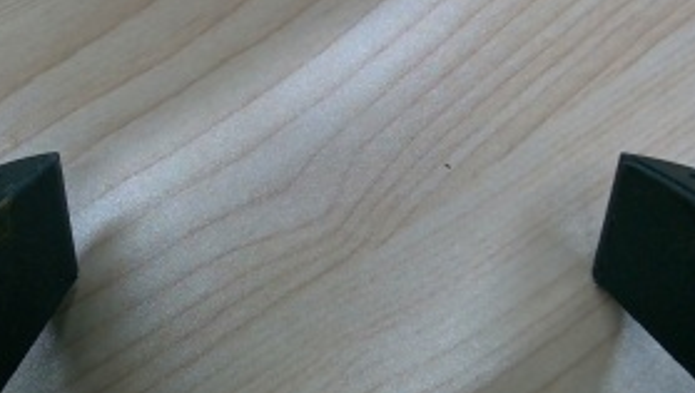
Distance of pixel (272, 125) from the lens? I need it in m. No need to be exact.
Around 0.12 meters

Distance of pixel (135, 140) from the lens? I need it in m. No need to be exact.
Around 0.12 meters

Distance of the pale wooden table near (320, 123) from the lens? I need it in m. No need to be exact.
Around 0.12 meters

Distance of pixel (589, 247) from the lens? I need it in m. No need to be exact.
Around 0.12 meters

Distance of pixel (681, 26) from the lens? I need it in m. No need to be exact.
Around 0.15 meters

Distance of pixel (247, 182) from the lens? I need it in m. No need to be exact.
Around 0.12 meters

